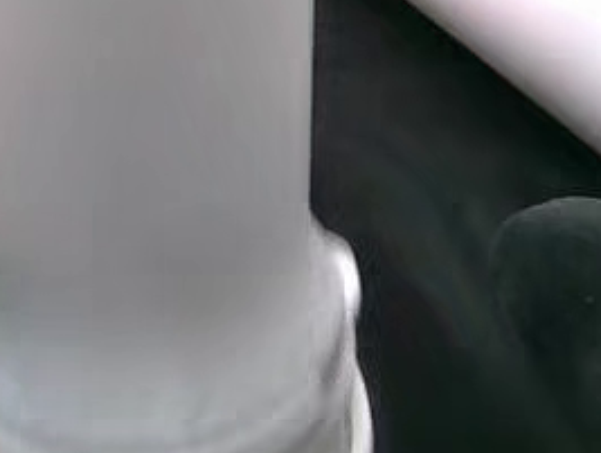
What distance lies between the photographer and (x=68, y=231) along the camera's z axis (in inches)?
3.17

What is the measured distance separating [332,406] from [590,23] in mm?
113

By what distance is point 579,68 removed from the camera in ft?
0.605

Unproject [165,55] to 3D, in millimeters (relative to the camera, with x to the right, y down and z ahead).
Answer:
(-11, -14, 72)

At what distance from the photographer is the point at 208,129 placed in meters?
0.077

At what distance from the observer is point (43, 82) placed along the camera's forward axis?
73 millimetres

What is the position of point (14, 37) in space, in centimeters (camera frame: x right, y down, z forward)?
(-2.4, -1.6, 7.1)

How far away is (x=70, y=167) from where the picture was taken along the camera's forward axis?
0.251ft

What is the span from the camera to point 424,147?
0.631 ft

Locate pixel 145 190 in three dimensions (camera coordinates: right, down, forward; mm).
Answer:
(-14, -3, 77)

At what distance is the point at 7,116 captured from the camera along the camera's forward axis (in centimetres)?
7.6

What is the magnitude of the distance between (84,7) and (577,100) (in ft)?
0.448

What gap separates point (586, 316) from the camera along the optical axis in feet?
0.293

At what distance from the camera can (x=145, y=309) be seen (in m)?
0.084

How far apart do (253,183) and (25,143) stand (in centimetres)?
2.1
